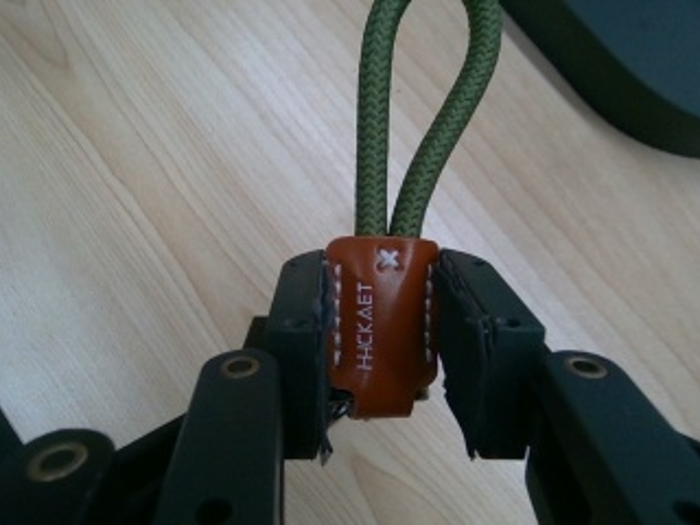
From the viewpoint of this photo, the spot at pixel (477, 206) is twenty-one centimetres away.
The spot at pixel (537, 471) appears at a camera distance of seven centimetres.
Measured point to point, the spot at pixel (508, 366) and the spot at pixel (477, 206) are fifteen centimetres apart.
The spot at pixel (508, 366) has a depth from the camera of eight centimetres.
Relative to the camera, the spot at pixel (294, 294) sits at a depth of eight centimetres.
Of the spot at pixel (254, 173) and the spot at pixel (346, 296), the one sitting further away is the spot at pixel (254, 173).
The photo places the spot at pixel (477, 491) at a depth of nineteen centimetres.
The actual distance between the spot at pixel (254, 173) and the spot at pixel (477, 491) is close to sixteen centimetres.
